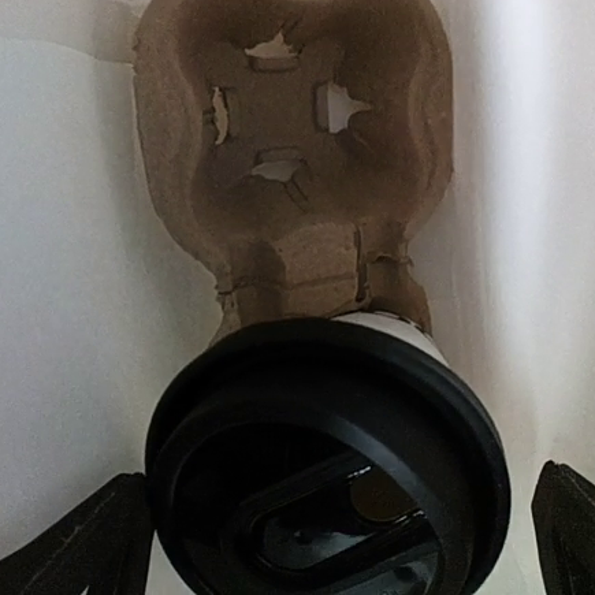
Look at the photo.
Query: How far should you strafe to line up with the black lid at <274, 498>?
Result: Left by 0.013 m.
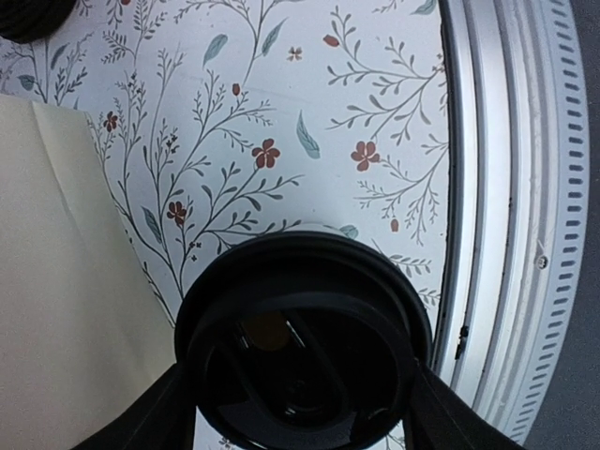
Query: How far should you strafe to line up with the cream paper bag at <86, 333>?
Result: Left by 0.113 m.
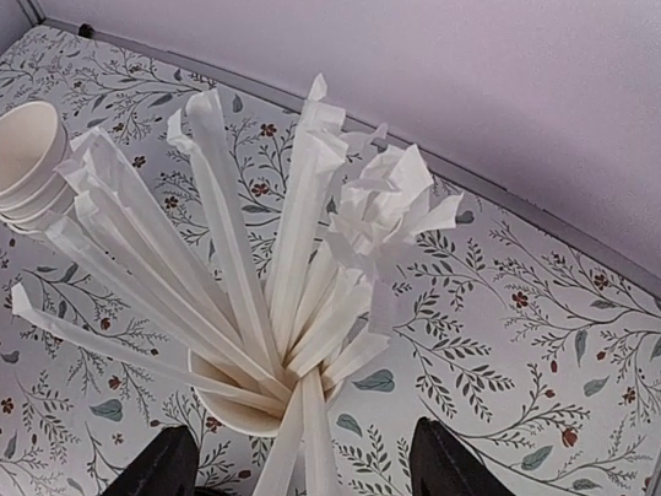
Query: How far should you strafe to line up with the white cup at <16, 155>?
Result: Left by 0.226 m.
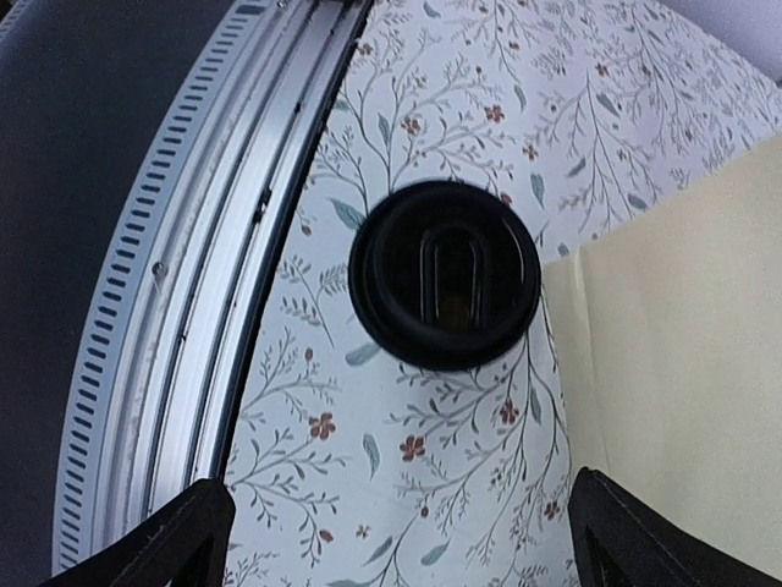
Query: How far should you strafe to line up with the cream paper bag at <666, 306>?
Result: Right by 0.133 m.
